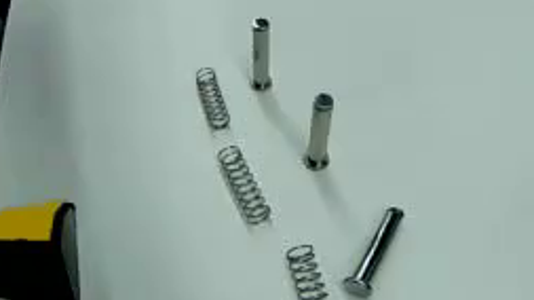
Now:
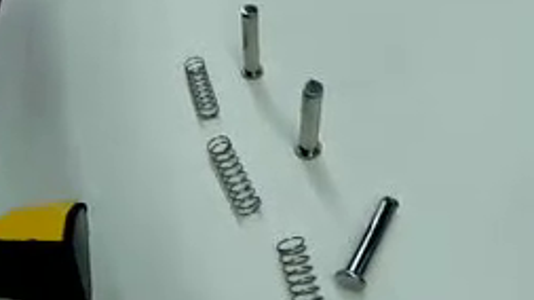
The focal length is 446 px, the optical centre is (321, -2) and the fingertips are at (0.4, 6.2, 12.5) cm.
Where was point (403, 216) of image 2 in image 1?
[408, 227]
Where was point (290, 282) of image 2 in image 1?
[299, 288]
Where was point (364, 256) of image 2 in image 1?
[370, 264]
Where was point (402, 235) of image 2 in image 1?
[408, 245]
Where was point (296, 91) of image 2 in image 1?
[307, 104]
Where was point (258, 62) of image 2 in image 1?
[267, 74]
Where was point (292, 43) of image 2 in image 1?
[298, 54]
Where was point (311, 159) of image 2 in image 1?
[319, 170]
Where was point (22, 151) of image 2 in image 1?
[32, 156]
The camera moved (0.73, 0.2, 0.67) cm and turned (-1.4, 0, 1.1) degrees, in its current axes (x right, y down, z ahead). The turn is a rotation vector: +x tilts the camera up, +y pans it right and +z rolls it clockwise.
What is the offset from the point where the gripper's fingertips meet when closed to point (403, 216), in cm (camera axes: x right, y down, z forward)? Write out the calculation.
In image 1: (408, 227)
Lens distortion: too large to triangulate
Estimated depth: about 23.6 cm
Right of the camera: about 4.8 cm
Down from the camera: about 12.8 cm
Offset = (right, down, depth) - fingertips = (4.8, 12.8, 23.6) - (0.4, 6.2, 12.5) = (4.4, 6.6, 11.1) cm
Is that point where the fingertips would close? no
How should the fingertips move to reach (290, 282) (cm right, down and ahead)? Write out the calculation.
In image 1: (299, 288)
Lens distortion: too large to triangulate
Estimated depth: about 19.8 cm
Right of the camera: about -1.6 cm
Down from the camera: about 14.7 cm
Offset = (right, down, depth) - fingertips = (-1.6, 14.7, 19.8) - (0.4, 6.2, 12.5) = (-2.0, 8.5, 7.3) cm
Is that point where the fingertips would close? no
